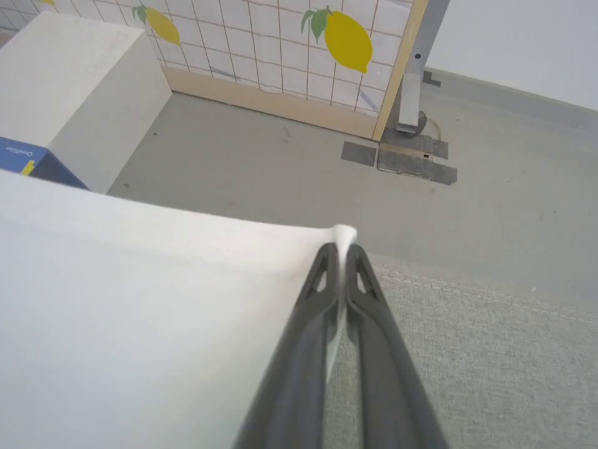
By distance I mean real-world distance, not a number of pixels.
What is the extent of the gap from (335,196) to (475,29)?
401 millimetres

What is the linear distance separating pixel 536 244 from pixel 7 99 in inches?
35.30

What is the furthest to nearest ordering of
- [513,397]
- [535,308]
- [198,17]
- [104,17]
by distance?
[104,17] → [198,17] → [535,308] → [513,397]

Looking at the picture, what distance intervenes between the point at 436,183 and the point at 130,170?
0.57m

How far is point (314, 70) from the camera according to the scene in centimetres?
51.5

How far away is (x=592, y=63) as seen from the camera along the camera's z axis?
0.51m

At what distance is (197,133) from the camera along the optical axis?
62.7 cm

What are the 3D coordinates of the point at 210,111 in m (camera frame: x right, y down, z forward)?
(-0.180, -0.232, 0.651)

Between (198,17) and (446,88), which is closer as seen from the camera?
(198,17)

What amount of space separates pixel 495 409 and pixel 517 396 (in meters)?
0.01

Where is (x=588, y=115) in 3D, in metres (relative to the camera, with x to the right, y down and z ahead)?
(0.626, -0.237, 0.592)

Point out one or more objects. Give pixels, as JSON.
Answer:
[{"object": "garment", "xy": [87, 299]}]

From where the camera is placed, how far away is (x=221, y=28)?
1.647ft

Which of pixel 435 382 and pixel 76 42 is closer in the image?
pixel 435 382

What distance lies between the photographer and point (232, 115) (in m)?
0.65

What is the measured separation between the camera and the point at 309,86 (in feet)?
1.80

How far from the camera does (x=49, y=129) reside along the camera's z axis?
45.4cm

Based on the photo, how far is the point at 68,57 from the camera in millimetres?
520
